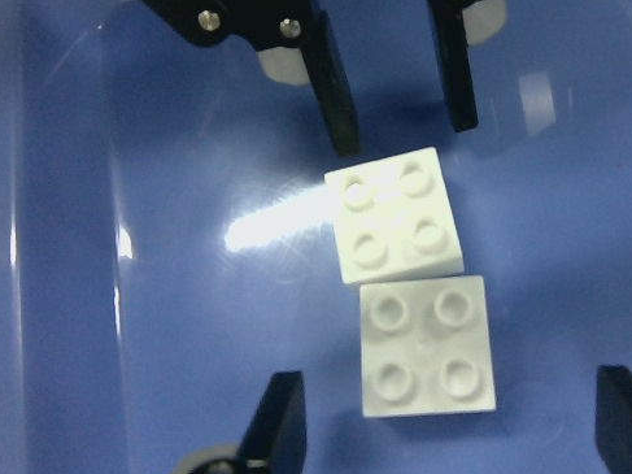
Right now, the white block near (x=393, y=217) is 49 mm from the gripper tips.
